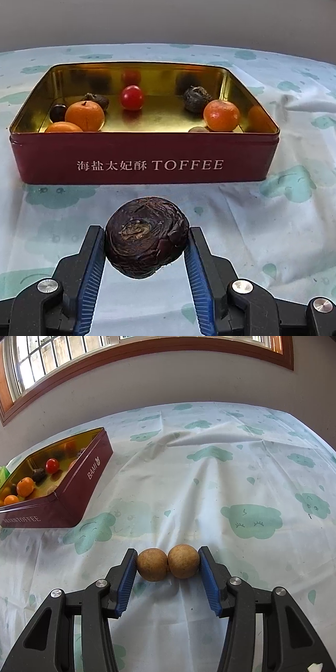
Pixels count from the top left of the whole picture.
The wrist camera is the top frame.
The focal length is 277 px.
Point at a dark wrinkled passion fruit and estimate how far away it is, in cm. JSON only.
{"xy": [146, 237], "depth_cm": 10.7}
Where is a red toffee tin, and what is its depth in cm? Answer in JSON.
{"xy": [146, 165], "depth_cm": 22.4}
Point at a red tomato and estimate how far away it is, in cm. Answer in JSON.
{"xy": [132, 97], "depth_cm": 32.4}
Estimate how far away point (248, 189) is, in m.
0.235
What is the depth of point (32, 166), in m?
0.218
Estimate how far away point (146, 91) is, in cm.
36.9
